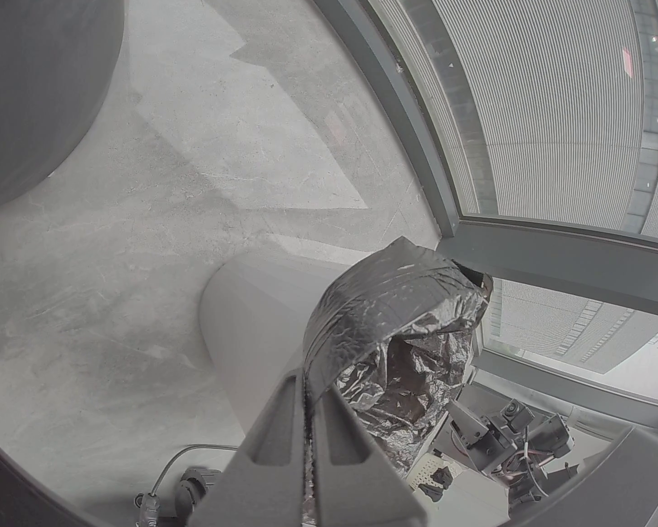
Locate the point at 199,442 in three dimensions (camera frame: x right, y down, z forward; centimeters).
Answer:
(-22.0, 32.5, 32.2)

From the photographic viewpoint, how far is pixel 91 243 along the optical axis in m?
0.185

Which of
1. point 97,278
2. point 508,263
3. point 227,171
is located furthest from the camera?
point 508,263

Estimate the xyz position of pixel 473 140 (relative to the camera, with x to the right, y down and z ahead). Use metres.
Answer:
(0.354, -0.287, 0.477)

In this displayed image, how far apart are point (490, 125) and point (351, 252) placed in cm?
42.5

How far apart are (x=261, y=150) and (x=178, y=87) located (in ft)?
0.462

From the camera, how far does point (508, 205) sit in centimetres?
57.0

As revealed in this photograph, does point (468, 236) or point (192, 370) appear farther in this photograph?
point (468, 236)

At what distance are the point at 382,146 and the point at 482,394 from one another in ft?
7.211

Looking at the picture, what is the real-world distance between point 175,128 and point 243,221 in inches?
5.96

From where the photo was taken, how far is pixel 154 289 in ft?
0.802

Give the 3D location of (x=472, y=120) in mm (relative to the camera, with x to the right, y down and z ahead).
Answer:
(330, -314, 434)

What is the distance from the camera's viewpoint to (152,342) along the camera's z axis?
0.251m

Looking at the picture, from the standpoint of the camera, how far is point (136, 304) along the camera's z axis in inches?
9.13

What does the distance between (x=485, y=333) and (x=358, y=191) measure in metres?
1.743

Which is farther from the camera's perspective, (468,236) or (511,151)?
(468,236)

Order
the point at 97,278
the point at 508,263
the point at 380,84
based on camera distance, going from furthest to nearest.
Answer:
the point at 508,263 > the point at 380,84 > the point at 97,278

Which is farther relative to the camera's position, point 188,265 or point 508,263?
point 508,263

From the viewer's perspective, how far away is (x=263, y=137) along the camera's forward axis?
0.992 feet

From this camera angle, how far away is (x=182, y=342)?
0.918 feet

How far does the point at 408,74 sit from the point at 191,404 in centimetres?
76.0

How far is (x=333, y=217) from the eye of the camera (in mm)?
424

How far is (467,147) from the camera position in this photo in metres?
0.507
